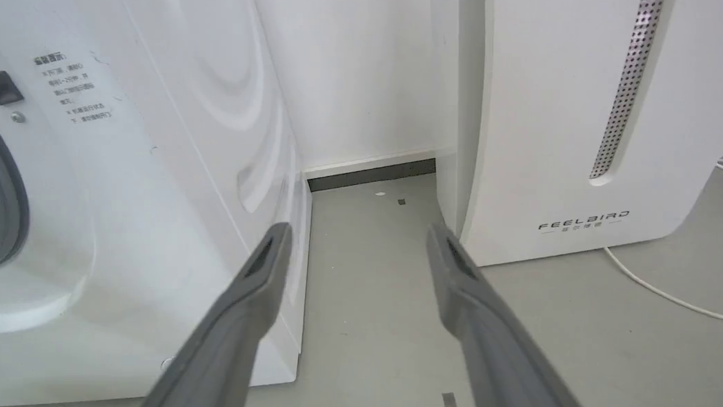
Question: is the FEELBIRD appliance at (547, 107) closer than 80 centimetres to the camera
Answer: yes

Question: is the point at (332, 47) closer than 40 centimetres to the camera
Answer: no

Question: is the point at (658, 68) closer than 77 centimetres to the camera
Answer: yes

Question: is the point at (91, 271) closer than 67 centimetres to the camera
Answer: yes

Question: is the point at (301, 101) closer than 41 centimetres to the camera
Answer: no

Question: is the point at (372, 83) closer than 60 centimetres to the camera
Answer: no

